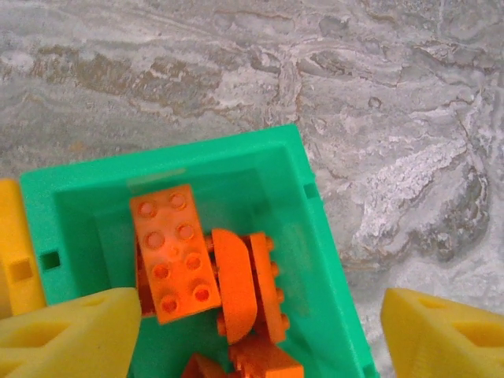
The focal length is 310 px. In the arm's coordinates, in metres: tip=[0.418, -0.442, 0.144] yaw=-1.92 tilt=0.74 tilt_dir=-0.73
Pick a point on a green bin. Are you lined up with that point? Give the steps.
Green bin: pixel (72, 185)
Going straight down, the gripper lands at: (216, 288)
Offset right in the picture: about -0.064 m
Offset up in the picture: about 0.042 m
Picture right, in the arm's axes = (cos(yaw), sin(yaw)) = (cos(-1.92), sin(-1.92)) = (-0.342, -0.940)
Picture up, in the arm's axes = (-sin(yaw), cos(yaw)) = (0.940, -0.342)
Move = offset right * picture right + offset up * picture up = -0.064 * (-0.342, -0.940) + 0.042 * (0.940, -0.342) = (0.061, 0.046) m
New position = tip + move = (0.418, -0.442) + (0.061, 0.046) = (0.479, -0.396) m
Length of the move = sqrt(0.061^2 + 0.046^2) = 0.076 m
Lined up (within 0.02 m)? 0.076 >= 0.02, so no
